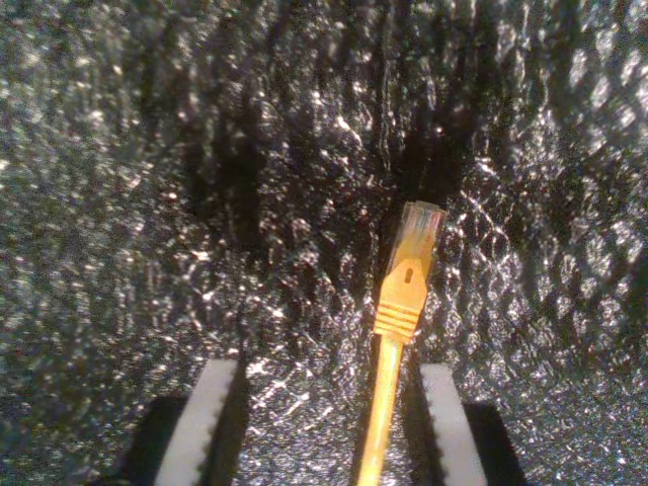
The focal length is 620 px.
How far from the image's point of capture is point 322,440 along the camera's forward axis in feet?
0.641

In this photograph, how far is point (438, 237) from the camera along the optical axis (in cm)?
16.6

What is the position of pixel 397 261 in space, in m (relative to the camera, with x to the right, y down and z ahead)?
(0.017, 0.005, 0.157)

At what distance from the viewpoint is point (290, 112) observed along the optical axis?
150 mm

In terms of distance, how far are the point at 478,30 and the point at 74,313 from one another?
12.9 cm

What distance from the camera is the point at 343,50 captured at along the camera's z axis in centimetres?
14.4

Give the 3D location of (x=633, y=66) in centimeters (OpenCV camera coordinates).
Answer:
(7.2, -4.2, 14.8)

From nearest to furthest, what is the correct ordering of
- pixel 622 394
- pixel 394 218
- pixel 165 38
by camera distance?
pixel 165 38 → pixel 394 218 → pixel 622 394

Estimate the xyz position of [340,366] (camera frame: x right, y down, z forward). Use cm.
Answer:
(0.3, 3.7, 18.3)

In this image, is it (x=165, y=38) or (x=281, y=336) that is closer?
(x=165, y=38)

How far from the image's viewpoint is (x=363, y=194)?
160 millimetres

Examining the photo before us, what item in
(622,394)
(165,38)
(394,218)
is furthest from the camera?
(622,394)

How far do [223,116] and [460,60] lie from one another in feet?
0.191

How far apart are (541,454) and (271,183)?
0.125 metres

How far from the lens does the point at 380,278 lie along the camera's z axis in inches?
6.72

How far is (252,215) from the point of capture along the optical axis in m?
0.161

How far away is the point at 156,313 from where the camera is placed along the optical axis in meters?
0.173

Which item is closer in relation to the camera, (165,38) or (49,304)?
(165,38)

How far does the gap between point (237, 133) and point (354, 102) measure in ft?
0.098

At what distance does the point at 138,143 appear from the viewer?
152 mm

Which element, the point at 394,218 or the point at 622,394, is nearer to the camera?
the point at 394,218

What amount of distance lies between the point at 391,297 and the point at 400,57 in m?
0.059

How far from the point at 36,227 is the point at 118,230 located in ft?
0.068
